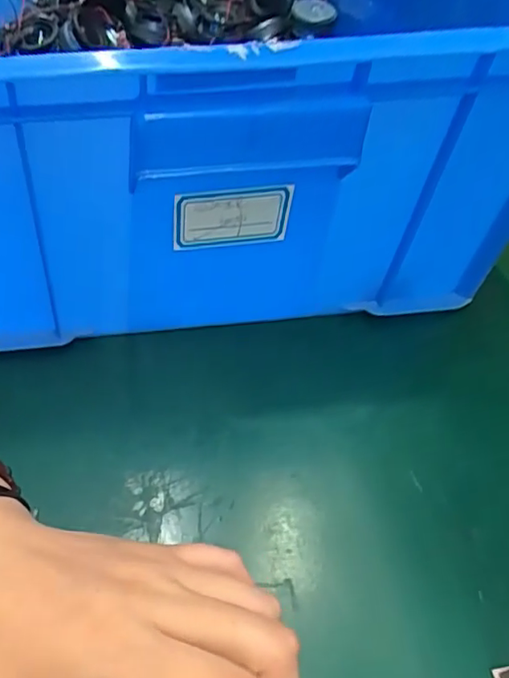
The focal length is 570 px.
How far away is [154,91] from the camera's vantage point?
262 millimetres

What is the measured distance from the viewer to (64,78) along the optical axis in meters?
0.23

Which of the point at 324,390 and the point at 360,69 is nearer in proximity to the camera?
the point at 360,69

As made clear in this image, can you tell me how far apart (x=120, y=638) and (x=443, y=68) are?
266mm

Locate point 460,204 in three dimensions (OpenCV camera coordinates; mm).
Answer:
(109, -70, 358)

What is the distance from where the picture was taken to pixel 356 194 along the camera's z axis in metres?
0.34

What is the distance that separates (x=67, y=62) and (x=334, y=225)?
170 millimetres

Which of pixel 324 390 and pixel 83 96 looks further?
pixel 324 390

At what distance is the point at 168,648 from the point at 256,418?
0.20 meters

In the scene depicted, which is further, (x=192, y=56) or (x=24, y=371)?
(x=24, y=371)

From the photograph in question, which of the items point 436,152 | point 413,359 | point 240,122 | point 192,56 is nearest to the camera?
point 192,56

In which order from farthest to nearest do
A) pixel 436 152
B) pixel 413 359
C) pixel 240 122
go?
pixel 413 359 → pixel 436 152 → pixel 240 122

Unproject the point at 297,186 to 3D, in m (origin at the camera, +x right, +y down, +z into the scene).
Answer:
(0.018, -0.075, 0.318)

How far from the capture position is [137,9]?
530mm

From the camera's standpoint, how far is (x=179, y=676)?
0.14 metres

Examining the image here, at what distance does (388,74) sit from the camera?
0.918ft

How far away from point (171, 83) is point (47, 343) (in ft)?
0.54

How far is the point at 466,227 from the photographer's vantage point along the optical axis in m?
0.37

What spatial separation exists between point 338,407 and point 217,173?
148 mm

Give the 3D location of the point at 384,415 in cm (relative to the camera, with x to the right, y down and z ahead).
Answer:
(7.3, 4.8, 34.7)

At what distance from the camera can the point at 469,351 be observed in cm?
39.0

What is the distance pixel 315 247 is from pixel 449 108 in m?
0.09

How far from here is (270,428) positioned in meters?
0.33
